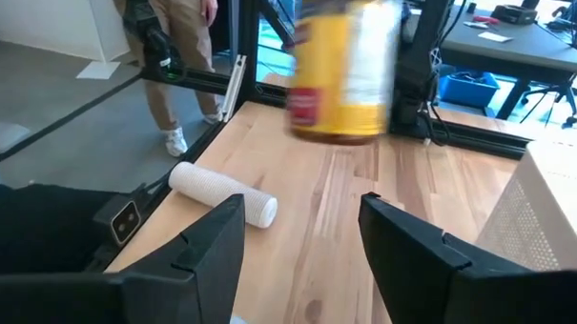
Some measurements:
From the jaws, how far left or right is the white roll (centimeters)? Just the number. Use signs: + is right.
-11.4
Along the gripper's forward direction, how far do the fingertips have left to the white roll (centimeters)? Just the number.
30.2
